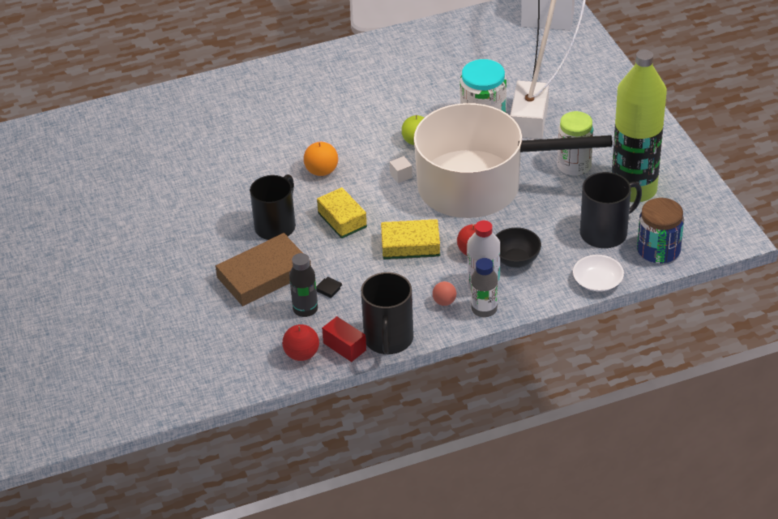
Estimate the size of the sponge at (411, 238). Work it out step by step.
Real size ≈ 10.3 cm
Endpoints: (381, 240), (438, 237)
Apparent size = √((438 - 381)² + (240 - 237)²) = 57 px
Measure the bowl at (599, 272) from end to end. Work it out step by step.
Real size ≈ 8.9 cm
Endpoints: (573, 272), (623, 272)
Apparent size = 623 - 573 = 50 px
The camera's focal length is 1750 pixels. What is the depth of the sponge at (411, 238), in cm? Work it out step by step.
Depth = focal length · real size / apparent size = 1750 · 10.3 / 57 = 316.2 cm
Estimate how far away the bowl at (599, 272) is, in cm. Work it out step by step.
Depth = focal length · real size / apparent size = 1750 · 8.9 / 50 = 311.5 cm
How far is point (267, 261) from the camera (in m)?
3.145
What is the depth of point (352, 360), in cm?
299.9
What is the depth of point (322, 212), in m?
3.255
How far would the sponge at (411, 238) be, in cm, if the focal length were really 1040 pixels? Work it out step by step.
Depth = focal length · real size / apparent size = 1040 · 10.3 / 57 = 187.9 cm
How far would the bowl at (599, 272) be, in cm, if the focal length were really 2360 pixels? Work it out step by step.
Depth = focal length · real size / apparent size = 2360 · 8.9 / 50 = 420.1 cm
